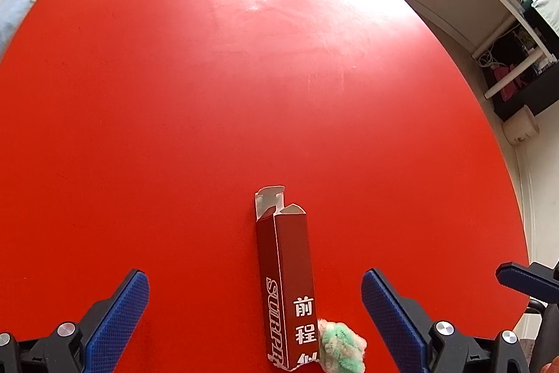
* **the red box span across:** 2.5 cm
